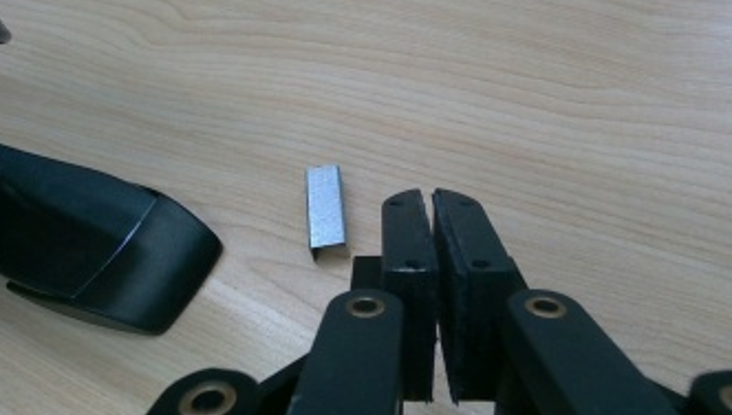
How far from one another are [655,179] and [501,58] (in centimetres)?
8.9

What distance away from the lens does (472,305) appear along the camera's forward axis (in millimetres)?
73

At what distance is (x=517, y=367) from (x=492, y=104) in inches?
6.15

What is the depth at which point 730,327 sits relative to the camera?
13.8 centimetres

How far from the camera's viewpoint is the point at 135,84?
23.9 centimetres

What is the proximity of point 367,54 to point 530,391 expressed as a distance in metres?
0.20

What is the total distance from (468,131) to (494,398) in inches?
5.32

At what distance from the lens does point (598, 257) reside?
156 millimetres

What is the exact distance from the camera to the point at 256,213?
0.603 ft

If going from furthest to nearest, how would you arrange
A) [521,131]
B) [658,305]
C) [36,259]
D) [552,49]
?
[552,49]
[521,131]
[36,259]
[658,305]

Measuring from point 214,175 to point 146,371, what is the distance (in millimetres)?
79

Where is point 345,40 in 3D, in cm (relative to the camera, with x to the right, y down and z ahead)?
(-1.0, -8.4, 24.1)

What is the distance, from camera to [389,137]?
0.20m

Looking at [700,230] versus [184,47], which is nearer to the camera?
[700,230]

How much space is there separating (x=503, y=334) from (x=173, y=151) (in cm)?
17.8

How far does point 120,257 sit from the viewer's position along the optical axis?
6.38 inches

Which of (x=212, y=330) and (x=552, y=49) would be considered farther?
(x=552, y=49)

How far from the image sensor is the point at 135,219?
17.0 cm

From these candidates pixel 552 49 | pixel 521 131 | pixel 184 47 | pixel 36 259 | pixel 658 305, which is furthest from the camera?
pixel 184 47

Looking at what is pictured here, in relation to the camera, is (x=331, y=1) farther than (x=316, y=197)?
Yes

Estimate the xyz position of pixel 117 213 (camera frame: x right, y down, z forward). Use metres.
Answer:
(-0.087, 0.002, 0.171)

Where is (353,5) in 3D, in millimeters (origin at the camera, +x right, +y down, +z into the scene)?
(-6, -110, 259)

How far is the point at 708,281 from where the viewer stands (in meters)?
0.15
